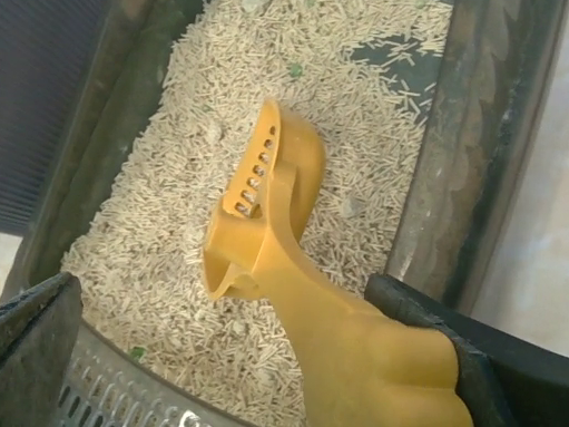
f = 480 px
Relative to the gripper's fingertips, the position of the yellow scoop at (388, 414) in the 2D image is lower.
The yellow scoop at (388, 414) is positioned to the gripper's right.
